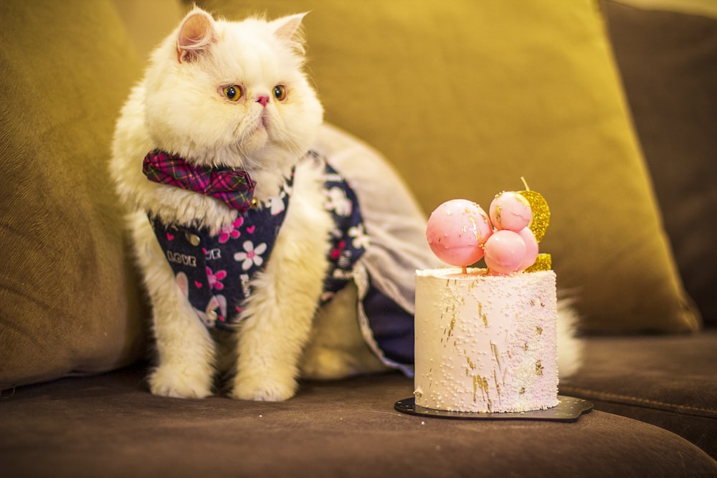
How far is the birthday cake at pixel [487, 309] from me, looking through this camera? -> about 28.5 in
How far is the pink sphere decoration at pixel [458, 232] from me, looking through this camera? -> about 29.2 in
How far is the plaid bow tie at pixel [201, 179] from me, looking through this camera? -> about 31.3 in
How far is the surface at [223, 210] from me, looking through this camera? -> about 32.0 in
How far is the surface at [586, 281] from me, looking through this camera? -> about 42.5 in
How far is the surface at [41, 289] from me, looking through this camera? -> about 30.3 in
